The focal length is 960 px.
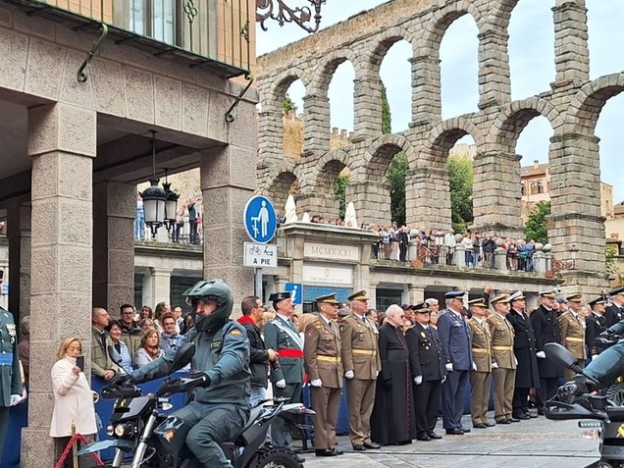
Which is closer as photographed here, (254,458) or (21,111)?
(254,458)

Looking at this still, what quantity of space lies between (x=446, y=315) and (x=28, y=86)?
24.9 feet

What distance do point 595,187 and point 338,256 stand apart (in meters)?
20.4

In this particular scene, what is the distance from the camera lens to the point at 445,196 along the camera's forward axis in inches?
1804

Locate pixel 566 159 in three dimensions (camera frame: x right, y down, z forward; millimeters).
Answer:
(10911, -3183, 41794)

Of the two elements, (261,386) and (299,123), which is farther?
(299,123)

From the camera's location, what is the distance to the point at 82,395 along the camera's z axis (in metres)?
9.46

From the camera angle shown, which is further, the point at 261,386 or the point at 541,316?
the point at 541,316

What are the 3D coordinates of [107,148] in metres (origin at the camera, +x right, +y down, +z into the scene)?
(-3.04, -1.27, 14.27)

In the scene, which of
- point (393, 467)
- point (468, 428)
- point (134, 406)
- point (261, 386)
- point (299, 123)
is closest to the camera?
point (134, 406)

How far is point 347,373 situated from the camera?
12.4 m

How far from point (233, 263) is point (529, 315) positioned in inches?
306

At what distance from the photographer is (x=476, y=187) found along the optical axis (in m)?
43.9

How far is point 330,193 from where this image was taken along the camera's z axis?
5035 cm

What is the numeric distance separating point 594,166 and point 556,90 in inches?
144

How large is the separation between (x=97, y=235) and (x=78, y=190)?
5110 millimetres

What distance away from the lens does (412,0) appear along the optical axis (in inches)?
1844

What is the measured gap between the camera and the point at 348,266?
26.1 metres

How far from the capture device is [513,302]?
17.1 meters

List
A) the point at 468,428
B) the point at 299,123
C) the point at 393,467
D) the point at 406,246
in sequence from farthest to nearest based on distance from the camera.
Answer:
the point at 299,123
the point at 406,246
the point at 468,428
the point at 393,467

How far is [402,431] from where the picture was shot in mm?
13020

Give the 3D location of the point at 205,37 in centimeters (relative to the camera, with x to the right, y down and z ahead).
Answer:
(-131, -241, 1190)

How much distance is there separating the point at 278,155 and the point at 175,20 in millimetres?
39455
